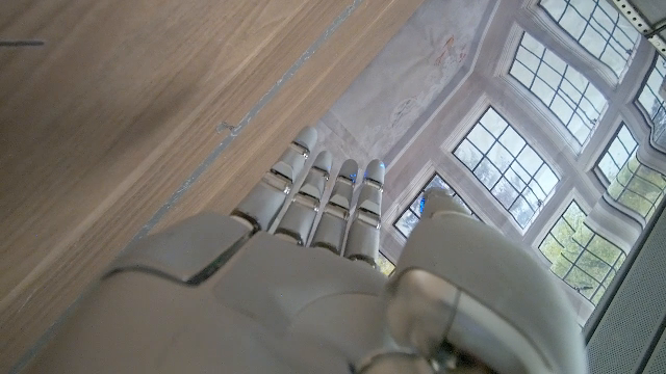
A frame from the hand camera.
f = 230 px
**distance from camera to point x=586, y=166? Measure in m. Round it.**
0.63 metres

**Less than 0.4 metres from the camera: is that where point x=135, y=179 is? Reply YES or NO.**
YES

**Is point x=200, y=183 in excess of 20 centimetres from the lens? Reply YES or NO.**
YES

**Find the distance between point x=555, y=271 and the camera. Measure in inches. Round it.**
25 inches

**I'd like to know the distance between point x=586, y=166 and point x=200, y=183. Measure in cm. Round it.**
93 centimetres

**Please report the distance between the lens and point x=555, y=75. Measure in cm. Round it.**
65 centimetres

